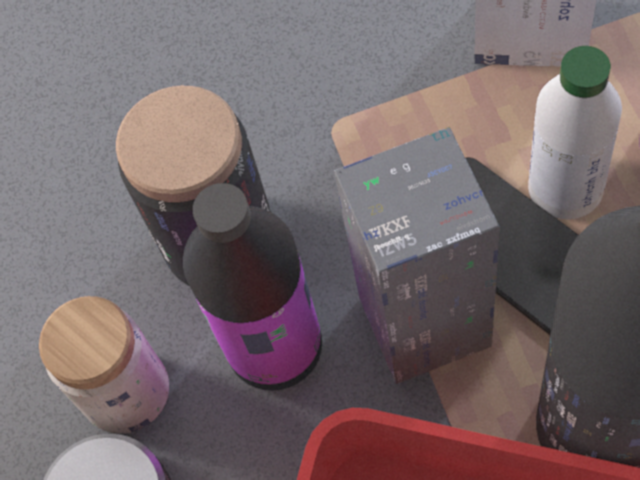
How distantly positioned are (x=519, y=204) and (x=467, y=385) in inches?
5.47

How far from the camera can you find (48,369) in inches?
29.24

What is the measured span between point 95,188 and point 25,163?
6.3 cm

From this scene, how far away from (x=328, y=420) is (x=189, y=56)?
0.359m

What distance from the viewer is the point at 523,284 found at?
32.93 inches

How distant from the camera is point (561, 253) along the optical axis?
84.3 centimetres

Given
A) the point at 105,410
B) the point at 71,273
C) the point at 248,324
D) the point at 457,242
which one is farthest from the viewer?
the point at 71,273

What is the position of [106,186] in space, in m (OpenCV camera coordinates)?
(-0.162, -0.041, 0.917)

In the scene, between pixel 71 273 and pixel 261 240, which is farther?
pixel 71 273

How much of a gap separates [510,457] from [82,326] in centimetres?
27.5

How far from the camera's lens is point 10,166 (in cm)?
93.4

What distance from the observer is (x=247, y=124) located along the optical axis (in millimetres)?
927

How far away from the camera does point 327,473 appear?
77.8 centimetres

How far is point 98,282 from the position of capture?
882mm

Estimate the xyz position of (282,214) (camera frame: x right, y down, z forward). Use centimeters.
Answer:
(-2.8, -1.9, 89.0)

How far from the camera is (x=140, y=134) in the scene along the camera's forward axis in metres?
0.752

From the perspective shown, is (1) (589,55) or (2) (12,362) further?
(2) (12,362)
